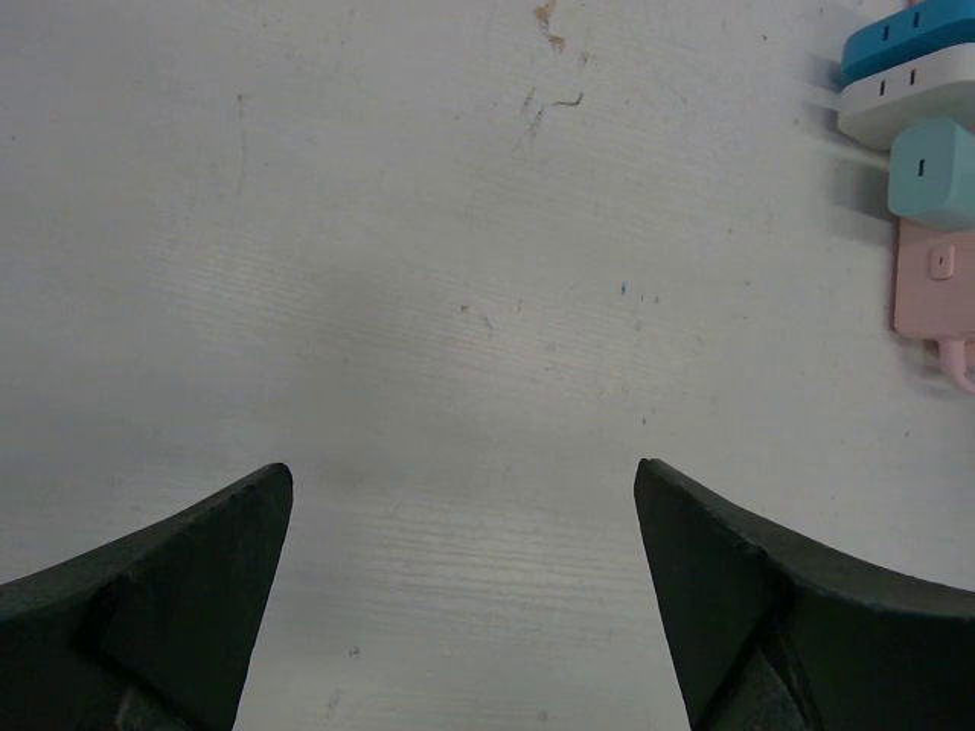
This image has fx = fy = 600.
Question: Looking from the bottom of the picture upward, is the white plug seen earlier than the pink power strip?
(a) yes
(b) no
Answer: b

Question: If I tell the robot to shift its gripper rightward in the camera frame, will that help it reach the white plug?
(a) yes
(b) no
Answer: a

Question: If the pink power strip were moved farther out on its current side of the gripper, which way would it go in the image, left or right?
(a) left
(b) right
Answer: b

